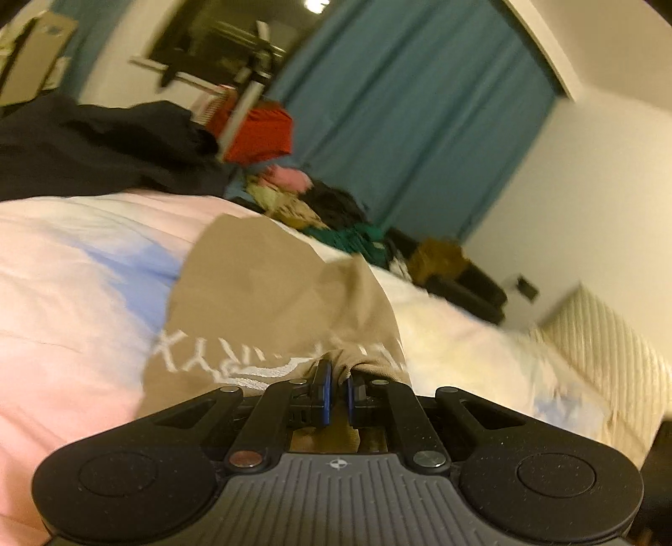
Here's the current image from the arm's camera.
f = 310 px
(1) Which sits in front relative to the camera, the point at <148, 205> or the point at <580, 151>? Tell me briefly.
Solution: The point at <148, 205>, I think.
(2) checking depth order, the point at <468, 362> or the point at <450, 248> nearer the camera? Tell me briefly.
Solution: The point at <468, 362> is in front.
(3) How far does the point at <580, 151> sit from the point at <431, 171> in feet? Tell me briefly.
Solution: Estimated: 3.7 feet.
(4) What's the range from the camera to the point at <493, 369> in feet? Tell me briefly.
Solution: Close to 2.2 feet.
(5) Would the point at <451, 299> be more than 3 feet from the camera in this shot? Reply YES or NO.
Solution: YES
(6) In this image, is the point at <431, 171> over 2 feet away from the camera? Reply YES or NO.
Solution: YES
